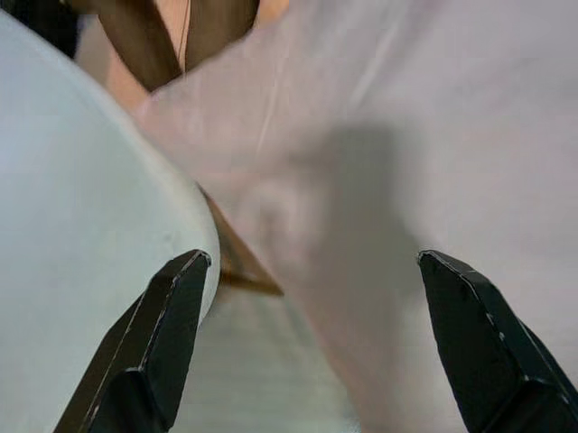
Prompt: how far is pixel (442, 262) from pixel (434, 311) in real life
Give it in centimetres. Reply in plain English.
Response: approx 1.4 cm

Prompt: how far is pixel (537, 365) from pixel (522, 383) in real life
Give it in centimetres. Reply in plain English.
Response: approx 0.5 cm

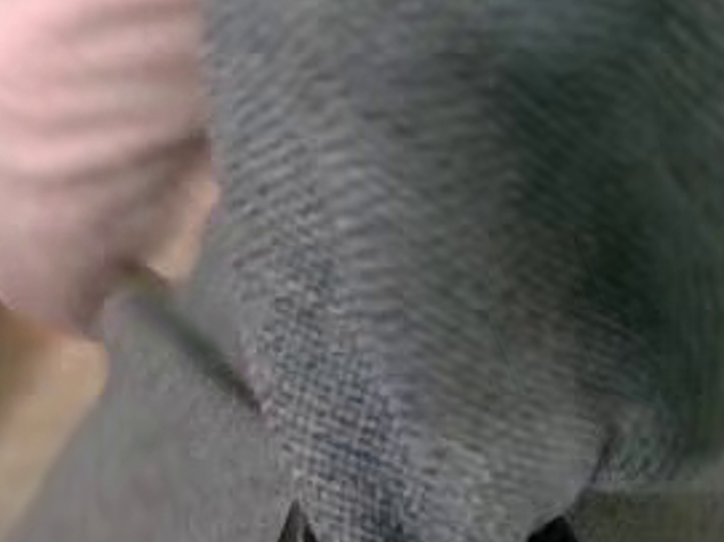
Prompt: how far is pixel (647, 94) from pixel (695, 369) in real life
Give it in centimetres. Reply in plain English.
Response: approx 2.0 cm

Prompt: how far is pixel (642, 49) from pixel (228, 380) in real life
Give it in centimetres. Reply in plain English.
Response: approx 8.1 cm

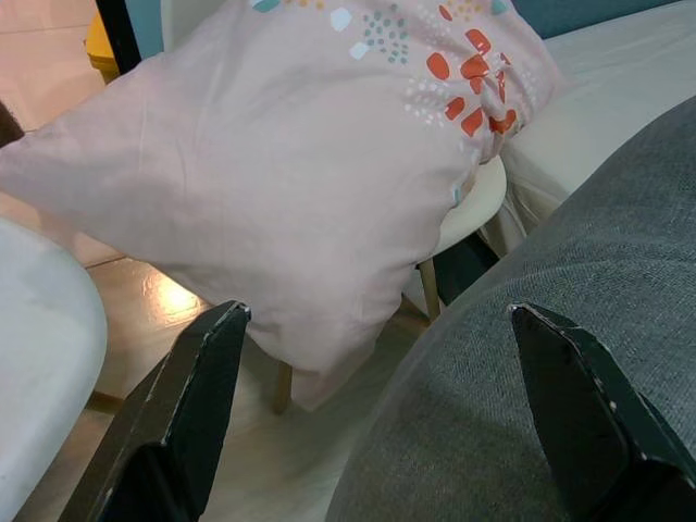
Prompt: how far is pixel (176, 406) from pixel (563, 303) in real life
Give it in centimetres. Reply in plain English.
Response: approx 13.0 cm

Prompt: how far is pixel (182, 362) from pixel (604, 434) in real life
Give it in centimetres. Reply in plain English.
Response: approx 7.4 cm

